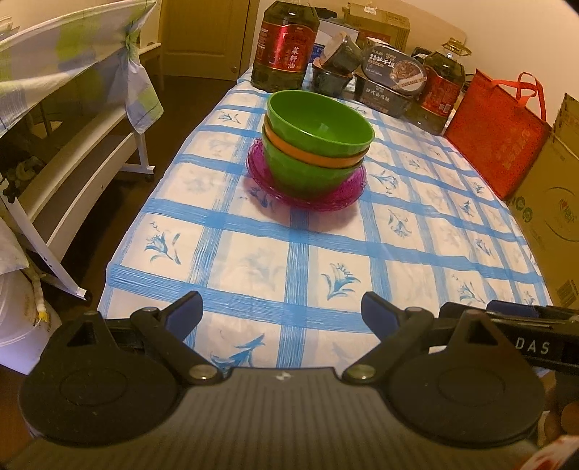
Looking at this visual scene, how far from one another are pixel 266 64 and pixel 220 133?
0.320 m

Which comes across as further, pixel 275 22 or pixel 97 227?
pixel 97 227

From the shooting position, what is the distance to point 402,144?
2.092ft

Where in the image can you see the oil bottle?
(286,43)

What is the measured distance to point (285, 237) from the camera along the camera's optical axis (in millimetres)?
356

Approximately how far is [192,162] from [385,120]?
59.2cm

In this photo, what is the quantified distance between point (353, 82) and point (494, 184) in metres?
0.641

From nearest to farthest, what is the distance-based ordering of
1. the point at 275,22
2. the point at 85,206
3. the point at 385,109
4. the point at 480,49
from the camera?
1. the point at 275,22
2. the point at 85,206
3. the point at 385,109
4. the point at 480,49

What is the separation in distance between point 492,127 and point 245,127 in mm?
717

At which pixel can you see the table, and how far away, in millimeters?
(253, 260), 323 millimeters

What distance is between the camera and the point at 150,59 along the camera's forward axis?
1345mm

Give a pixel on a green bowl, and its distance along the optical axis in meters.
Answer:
(320, 121), 0.394 meters

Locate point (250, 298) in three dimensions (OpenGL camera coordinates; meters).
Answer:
(-0.035, -0.076, -0.289)

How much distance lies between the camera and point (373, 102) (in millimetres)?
754

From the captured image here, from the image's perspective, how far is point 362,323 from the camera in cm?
29.1

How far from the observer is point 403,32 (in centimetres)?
126.7

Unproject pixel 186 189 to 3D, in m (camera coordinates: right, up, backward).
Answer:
(-0.140, 0.058, -0.377)

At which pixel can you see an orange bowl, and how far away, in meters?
(311, 157), 0.309 meters

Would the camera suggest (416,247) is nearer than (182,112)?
Yes

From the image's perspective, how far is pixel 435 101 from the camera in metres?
0.701

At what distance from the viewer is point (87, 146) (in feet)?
2.045
